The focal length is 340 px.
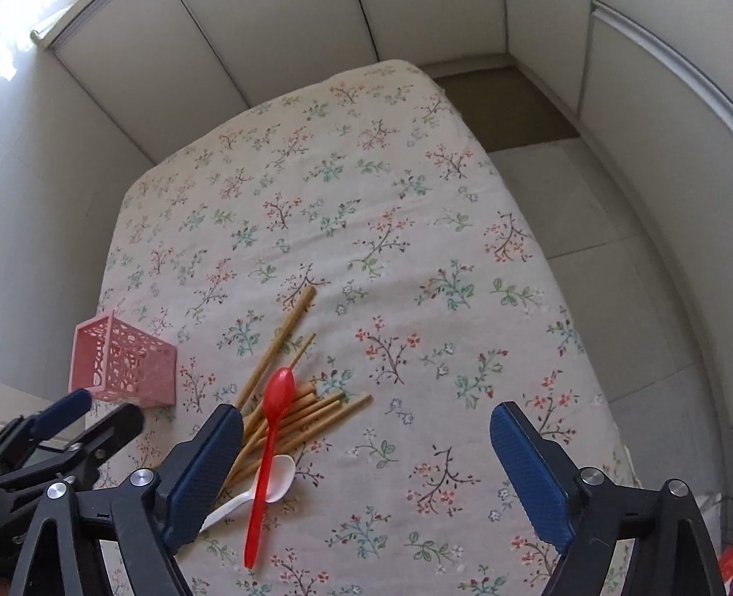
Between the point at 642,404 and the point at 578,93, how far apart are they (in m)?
0.649

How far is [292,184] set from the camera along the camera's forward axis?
377mm

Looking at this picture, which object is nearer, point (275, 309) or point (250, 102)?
point (275, 309)

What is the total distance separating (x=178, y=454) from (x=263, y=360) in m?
0.232

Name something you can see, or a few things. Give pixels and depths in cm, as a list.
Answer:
- pink cut-out holder [122, 362]: 24.5 cm
- red spoon [270, 440]: 25.3 cm
- white spoon [270, 486]: 24.2 cm
- floral tablecloth [367, 206]: 33.5 cm

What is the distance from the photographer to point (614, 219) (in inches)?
22.52

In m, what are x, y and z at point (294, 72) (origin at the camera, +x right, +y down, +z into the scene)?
(-0.200, -0.638, 0.747)

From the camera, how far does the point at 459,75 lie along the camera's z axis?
834 millimetres

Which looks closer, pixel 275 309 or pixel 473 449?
pixel 473 449

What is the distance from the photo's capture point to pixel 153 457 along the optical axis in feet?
0.945

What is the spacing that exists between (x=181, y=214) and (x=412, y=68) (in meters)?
0.400

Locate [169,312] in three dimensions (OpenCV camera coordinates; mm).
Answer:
(-235, 4, 357)

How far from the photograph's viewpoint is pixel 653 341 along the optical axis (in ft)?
1.536

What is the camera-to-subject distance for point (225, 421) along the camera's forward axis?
80mm

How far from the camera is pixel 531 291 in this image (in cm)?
25.6

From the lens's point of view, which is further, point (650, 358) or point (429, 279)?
point (650, 358)

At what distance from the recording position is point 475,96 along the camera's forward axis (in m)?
0.802

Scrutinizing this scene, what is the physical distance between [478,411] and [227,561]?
0.859 feet
